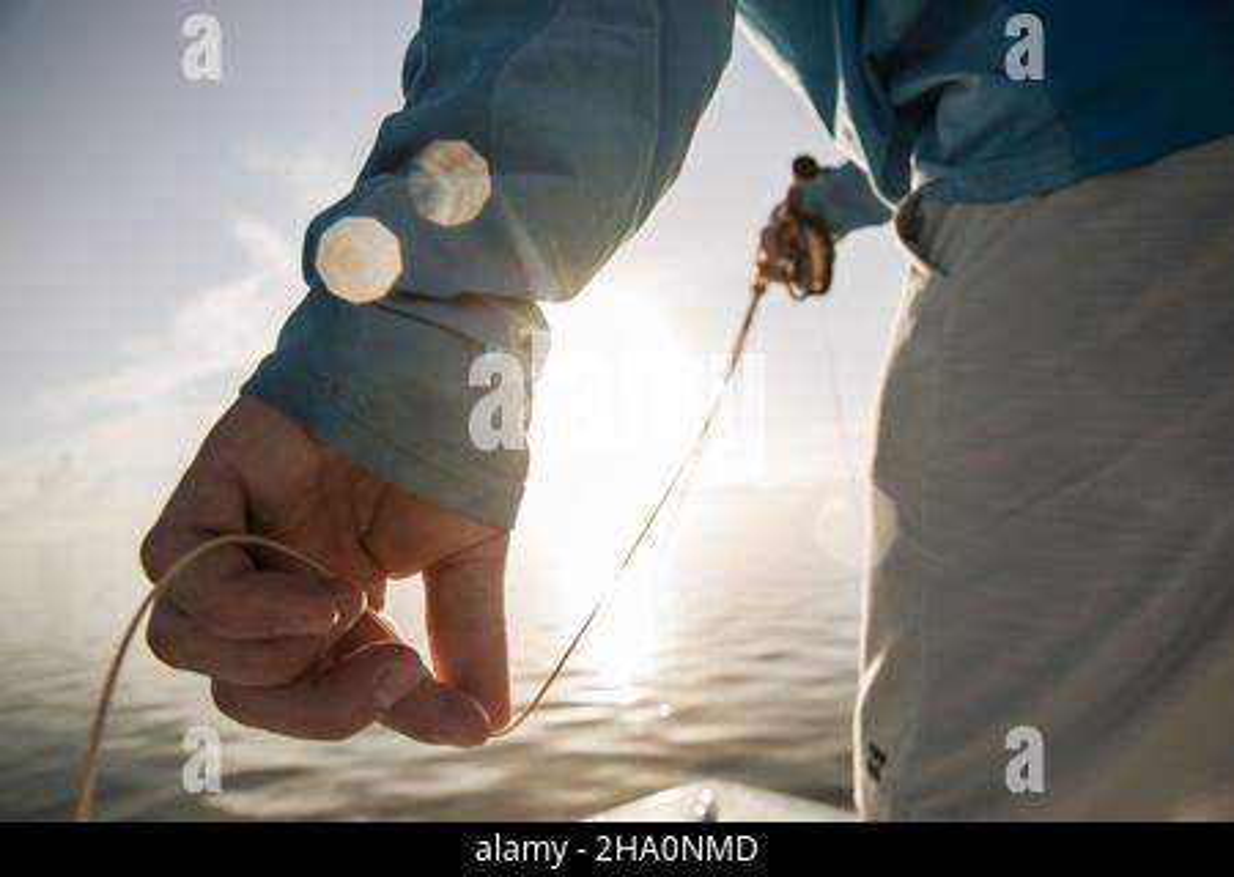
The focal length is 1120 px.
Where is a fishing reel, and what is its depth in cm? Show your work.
Position in the image: (796, 242)
Edges: (793, 297), (802, 157)
Apparent span = √((802 − 793)² + (297 − 157)²) = 140 px
Actual span ≈ 13.0 cm
Distance = focal length × actual span / apparent span = 1120 × 13.0 / 140 = 104.0 cm
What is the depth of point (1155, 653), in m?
0.458
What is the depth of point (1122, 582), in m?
0.460
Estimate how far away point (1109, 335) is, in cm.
46.3
